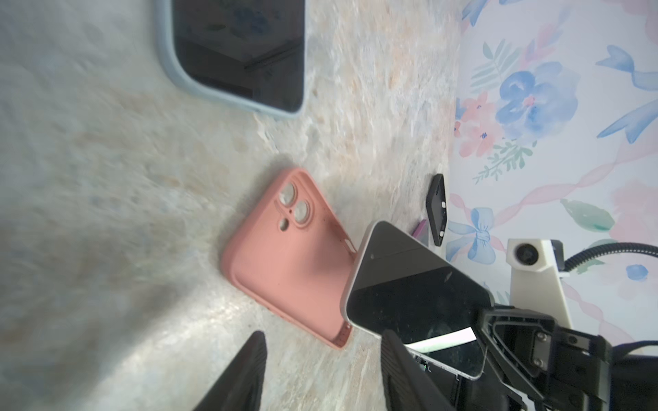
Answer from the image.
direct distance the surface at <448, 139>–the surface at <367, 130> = 14.8in.
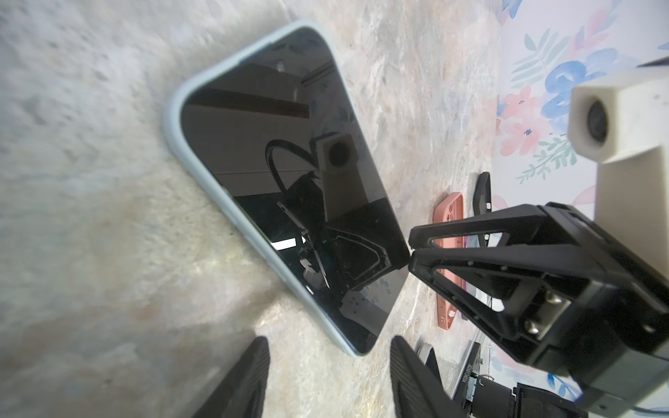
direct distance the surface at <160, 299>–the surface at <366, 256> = 3.7in.
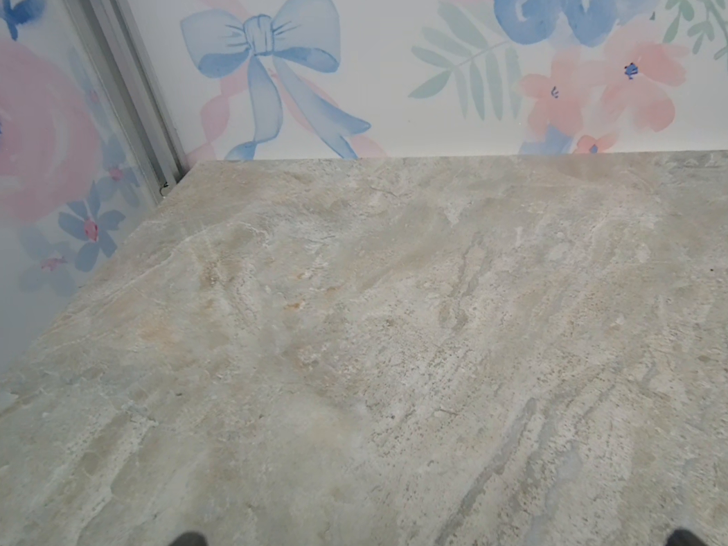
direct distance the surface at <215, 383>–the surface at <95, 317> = 4.4in.
